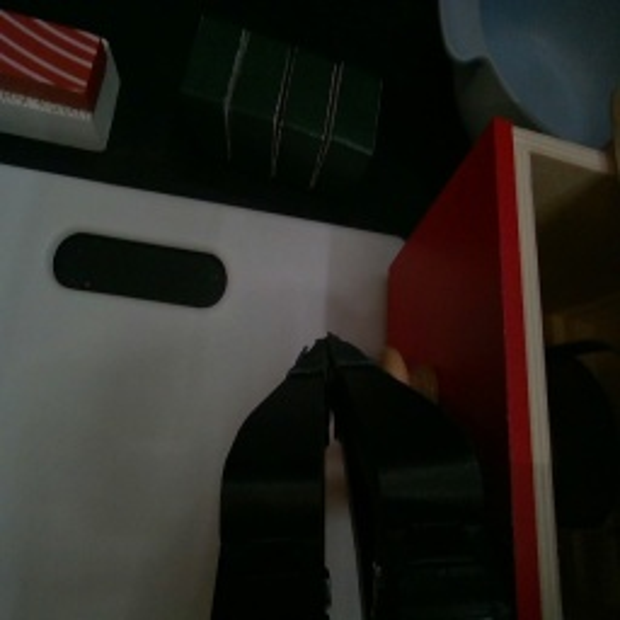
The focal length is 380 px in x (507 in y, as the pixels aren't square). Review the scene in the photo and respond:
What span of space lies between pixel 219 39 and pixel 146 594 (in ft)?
0.60

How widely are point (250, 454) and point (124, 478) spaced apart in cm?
10.7

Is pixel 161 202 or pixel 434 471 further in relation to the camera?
pixel 161 202

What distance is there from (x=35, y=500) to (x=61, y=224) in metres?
0.09

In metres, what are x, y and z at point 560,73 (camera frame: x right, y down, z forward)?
(0.173, -0.122, 0.262)

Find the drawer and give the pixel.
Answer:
(461, 318)

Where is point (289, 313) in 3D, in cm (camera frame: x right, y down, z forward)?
(-1.1, 0.2, 18.8)

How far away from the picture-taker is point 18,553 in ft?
0.47

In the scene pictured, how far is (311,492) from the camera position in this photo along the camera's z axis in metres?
0.07

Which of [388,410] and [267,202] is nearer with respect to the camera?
[388,410]

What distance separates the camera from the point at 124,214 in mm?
186

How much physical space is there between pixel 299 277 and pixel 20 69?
0.14 meters

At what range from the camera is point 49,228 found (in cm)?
17.8

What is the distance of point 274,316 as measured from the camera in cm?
18.6

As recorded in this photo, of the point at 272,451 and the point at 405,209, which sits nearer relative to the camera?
the point at 272,451

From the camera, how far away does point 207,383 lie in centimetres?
17.2

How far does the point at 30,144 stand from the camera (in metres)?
0.19

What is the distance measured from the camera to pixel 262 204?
0.20 metres
